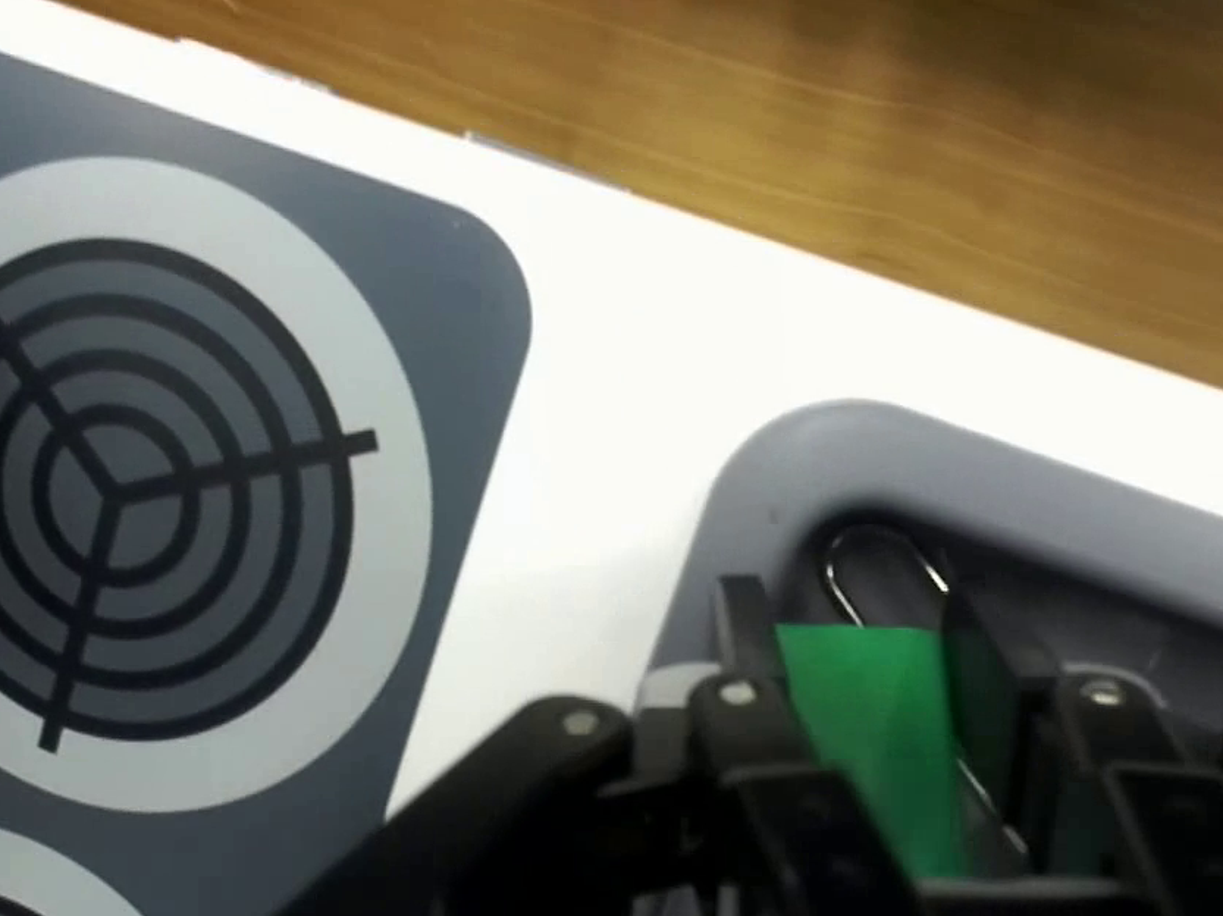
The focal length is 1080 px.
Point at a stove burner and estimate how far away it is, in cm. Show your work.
Pixel: (122, 448)
Edge pixels: (54, 749), (182, 255)
Size in the image = √((182 - 54)² + (749 - 255)²) = 510 px
Physical size ≈ 9.6 cm
Distance from the camera = focal length × physical size / size in the image = 1080 × 9.6 / 510 = 20.3 cm
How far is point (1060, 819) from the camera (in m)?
0.12
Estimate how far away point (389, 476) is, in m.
0.19
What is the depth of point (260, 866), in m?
0.20
